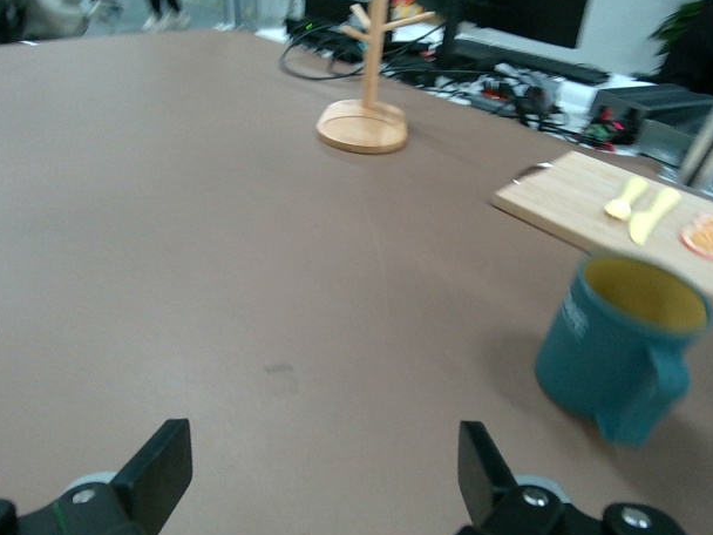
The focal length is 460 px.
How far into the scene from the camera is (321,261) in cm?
44.5

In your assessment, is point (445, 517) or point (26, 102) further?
point (26, 102)

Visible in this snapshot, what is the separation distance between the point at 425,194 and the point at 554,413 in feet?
1.07

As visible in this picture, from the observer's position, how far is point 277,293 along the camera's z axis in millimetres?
400

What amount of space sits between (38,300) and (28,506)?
178 millimetres

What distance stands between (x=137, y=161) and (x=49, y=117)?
0.680ft

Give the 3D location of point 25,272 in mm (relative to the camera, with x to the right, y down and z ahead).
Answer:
(-288, 5, 389)

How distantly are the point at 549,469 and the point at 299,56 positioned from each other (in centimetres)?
103.3

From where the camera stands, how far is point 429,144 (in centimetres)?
71.1

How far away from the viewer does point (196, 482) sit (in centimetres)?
26.1

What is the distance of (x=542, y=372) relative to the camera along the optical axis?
34.2cm

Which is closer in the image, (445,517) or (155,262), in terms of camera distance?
(445,517)

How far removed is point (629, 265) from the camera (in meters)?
0.33

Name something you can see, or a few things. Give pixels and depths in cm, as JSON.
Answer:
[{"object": "cup", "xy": [619, 342], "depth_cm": 27.7}]

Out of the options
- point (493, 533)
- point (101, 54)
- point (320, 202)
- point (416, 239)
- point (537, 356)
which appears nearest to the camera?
point (493, 533)

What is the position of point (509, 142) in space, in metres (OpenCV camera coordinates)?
(0.253, -0.206, 0.753)

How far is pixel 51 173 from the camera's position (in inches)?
20.87

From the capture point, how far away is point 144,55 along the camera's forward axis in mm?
966
